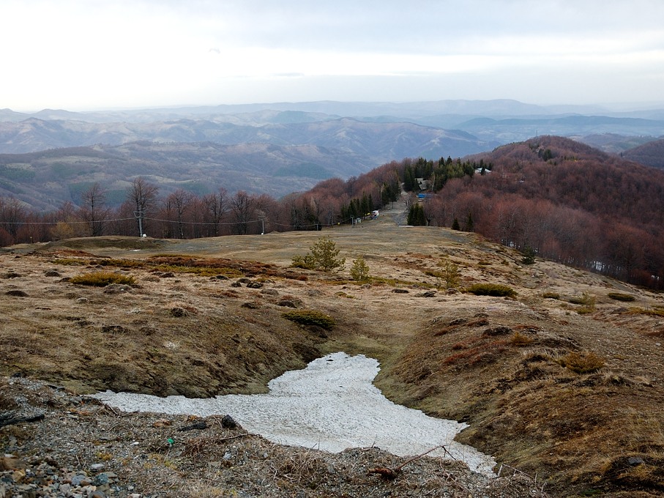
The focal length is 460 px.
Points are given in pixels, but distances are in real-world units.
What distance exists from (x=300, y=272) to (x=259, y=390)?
30.1m

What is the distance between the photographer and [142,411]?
38.5 ft

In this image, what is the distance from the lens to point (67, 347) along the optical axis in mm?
14761

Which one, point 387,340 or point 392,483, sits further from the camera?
point 387,340

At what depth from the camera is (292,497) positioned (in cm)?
819

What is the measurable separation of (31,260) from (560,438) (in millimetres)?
44481

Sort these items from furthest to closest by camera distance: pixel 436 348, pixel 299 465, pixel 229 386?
1. pixel 436 348
2. pixel 229 386
3. pixel 299 465

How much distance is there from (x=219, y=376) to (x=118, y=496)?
824 cm

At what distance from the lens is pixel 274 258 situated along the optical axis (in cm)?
6073

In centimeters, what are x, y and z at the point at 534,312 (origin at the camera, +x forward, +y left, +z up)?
(2449, -1088, -341)

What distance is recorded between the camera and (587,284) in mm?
65873

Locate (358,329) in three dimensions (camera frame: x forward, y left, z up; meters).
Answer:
(24.63, -1.42, -4.31)

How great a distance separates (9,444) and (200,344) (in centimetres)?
866

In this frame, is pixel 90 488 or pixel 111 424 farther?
pixel 111 424

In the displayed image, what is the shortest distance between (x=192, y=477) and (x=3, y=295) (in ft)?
55.3

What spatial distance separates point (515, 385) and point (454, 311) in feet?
38.8

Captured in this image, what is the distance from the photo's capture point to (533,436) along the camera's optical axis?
10761 mm

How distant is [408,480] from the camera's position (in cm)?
868

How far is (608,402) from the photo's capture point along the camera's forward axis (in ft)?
37.1

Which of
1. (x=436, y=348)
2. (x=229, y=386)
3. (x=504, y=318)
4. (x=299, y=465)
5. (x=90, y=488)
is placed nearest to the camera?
(x=90, y=488)

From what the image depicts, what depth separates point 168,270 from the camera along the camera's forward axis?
39.6 metres

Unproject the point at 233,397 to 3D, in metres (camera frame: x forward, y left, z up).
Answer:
(14.80, 3.16, -4.76)

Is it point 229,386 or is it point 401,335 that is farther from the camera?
point 401,335
